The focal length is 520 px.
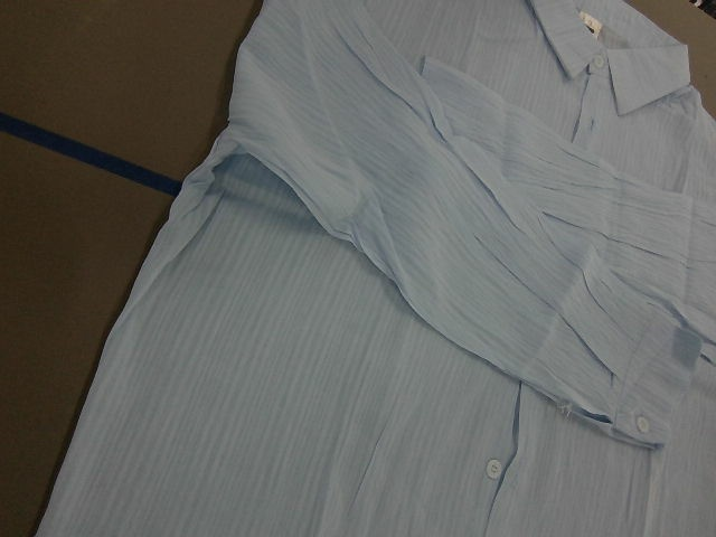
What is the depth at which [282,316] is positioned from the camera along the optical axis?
12.74 inches

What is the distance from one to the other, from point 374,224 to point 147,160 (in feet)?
0.484

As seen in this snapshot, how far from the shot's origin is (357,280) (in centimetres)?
34.7

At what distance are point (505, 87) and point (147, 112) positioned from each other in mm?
277

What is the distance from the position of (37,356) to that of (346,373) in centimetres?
17.3

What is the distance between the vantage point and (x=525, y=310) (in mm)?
391

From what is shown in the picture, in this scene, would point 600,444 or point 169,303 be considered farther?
point 600,444

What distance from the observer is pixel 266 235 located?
329 mm

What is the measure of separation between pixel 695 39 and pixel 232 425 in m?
0.587

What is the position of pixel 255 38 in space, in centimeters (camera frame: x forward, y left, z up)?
(35.0, 6.9, 15.7)

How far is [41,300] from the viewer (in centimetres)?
27.8

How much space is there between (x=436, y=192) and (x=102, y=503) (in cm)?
28.3

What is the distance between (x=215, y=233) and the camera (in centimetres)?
31.7

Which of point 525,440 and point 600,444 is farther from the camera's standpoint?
point 600,444

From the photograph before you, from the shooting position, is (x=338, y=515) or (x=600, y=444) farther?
(x=600, y=444)

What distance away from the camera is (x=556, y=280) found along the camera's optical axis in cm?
40.7

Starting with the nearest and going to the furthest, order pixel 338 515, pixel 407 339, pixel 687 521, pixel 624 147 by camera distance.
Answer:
pixel 338 515, pixel 407 339, pixel 687 521, pixel 624 147

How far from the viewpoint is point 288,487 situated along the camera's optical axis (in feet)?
1.005

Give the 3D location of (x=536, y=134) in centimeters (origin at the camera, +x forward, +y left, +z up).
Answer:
(42.8, -14.6, 11.3)

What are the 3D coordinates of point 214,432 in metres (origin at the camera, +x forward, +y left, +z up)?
(0.297, 0.082, -0.092)

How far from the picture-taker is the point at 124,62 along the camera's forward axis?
1.039 feet

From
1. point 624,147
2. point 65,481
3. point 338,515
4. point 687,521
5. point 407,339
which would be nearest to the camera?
point 65,481

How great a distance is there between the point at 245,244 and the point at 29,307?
0.394 ft
